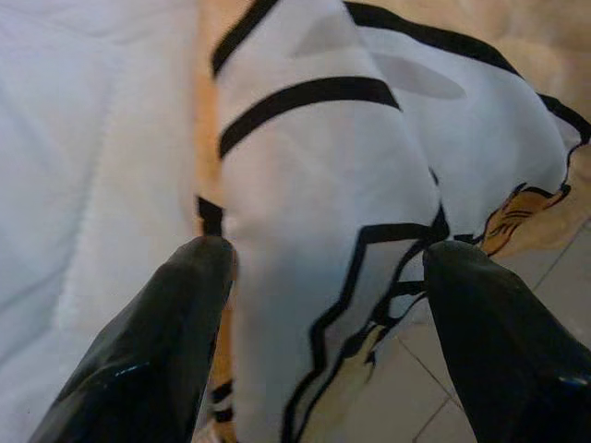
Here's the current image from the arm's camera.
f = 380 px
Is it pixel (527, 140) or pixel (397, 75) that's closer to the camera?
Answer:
pixel (397, 75)
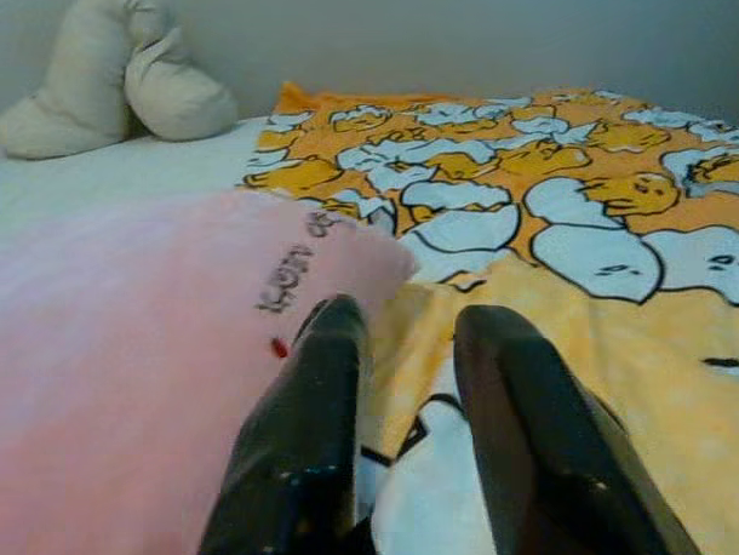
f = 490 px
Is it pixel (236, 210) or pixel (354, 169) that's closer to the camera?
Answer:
pixel (236, 210)
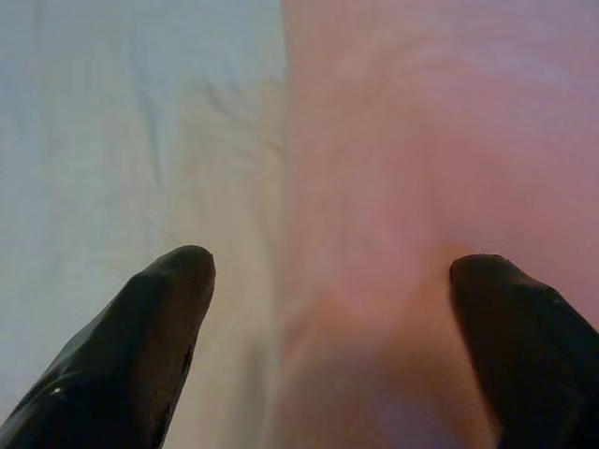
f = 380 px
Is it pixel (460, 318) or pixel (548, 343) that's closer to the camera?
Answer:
pixel (548, 343)
